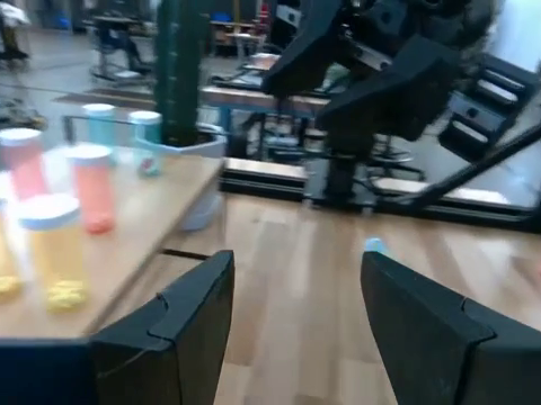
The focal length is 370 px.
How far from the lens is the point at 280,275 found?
1.566ft

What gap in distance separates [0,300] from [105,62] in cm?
576.7

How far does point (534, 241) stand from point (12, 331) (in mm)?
719

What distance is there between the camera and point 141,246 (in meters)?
0.262

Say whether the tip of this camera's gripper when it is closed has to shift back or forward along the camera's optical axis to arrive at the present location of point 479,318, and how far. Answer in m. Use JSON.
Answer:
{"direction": "back", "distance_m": 0.043}

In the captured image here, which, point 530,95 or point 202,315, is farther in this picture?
point 530,95

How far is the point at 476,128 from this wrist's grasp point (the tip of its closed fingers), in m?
0.174

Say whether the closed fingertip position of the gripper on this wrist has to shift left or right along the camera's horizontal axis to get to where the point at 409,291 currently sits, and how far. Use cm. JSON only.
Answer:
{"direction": "right", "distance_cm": 2.0}

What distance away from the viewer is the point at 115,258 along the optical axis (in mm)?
247

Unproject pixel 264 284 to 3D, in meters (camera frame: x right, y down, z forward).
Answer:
(-0.008, 0.103, 0.461)

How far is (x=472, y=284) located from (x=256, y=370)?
12.86 inches

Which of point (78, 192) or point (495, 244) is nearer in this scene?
point (78, 192)

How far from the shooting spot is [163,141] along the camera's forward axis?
1.685 ft

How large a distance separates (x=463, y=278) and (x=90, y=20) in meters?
5.787

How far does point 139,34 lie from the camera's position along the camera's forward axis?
16.615 ft

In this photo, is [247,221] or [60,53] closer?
[247,221]

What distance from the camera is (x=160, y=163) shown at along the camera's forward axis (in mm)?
409

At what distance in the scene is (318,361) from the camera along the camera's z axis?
358mm

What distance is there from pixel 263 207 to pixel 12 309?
471mm

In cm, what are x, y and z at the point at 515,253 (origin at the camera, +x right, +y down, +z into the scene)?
(38.6, 8.1, 56.8)

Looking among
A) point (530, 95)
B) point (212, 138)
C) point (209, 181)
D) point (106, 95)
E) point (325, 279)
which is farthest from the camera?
point (106, 95)

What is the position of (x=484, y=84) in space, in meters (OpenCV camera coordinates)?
(0.125, -0.069, 0.213)

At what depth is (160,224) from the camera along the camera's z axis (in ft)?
0.958

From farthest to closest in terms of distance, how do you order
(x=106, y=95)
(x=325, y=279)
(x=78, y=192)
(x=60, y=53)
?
1. (x=60, y=53)
2. (x=106, y=95)
3. (x=325, y=279)
4. (x=78, y=192)

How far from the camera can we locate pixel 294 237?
1.854 ft

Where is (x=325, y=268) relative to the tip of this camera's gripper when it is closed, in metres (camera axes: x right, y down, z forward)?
(0.064, 0.071, 0.391)

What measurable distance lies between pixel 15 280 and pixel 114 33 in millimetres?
5756
